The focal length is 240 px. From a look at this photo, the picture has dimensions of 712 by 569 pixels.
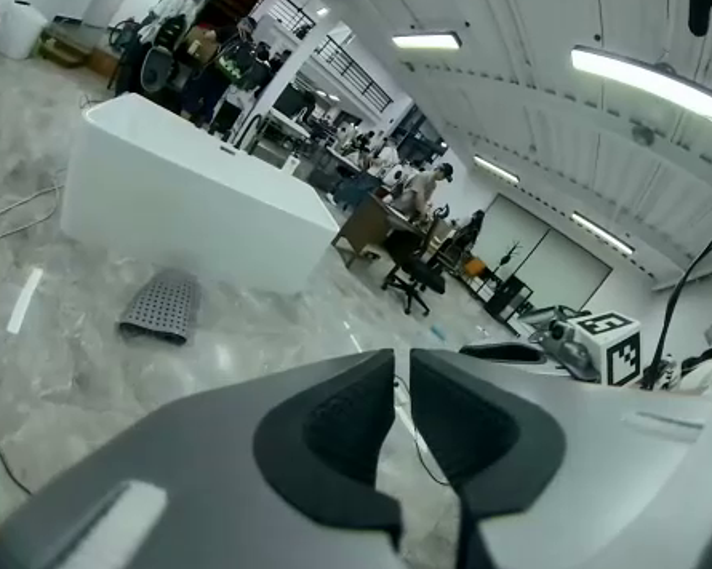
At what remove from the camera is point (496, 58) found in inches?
61.17

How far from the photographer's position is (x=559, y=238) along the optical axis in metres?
3.377

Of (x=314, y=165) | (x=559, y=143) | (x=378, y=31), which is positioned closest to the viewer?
(x=559, y=143)

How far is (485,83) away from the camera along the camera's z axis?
2052mm

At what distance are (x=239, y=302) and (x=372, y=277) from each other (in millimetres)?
1695

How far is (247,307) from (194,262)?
1.228ft

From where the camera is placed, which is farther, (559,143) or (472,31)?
(559,143)

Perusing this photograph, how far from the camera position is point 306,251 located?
150.7cm

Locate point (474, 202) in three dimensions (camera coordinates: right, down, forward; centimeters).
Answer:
(232.3, -159.9, 418.4)

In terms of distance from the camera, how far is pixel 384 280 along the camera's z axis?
2879 mm

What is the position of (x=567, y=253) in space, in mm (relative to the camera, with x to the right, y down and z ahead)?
(3791, -411, 3323)

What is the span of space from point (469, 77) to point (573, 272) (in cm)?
381.6

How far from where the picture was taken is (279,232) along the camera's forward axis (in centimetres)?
132.8

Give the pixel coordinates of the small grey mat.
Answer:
(164, 304)

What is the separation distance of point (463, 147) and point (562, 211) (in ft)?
7.676

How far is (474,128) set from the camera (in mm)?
3443

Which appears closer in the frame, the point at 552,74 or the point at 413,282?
the point at 552,74

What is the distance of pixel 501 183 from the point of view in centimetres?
381.1
